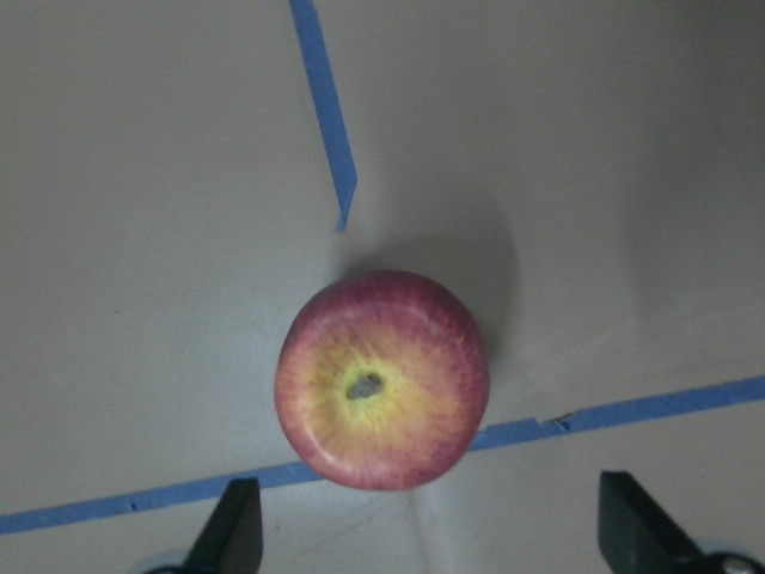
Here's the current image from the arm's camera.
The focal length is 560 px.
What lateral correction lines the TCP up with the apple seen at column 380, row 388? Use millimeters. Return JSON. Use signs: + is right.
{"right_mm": -13}
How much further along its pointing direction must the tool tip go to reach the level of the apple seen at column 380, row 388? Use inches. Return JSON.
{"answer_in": 0.3}
